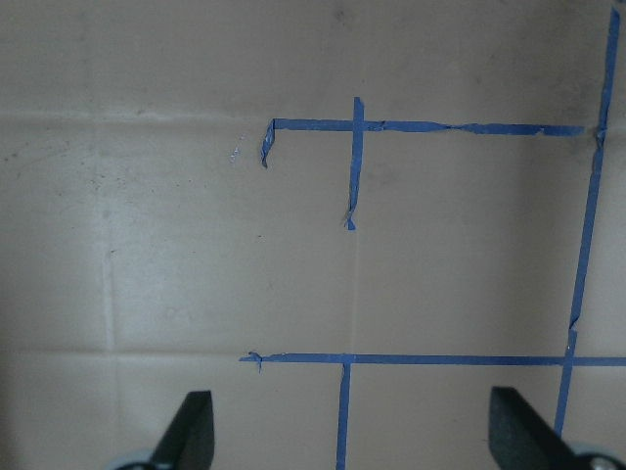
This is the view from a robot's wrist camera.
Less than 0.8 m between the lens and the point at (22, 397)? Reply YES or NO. YES.
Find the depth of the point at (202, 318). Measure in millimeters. It's roughly 474 mm from the lens.
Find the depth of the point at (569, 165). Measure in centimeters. Maybe 45.1 cm.
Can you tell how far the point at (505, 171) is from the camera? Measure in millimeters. It's 451 mm away.
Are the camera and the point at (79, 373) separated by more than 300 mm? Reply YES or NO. YES.
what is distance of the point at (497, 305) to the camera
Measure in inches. 18.8 in.
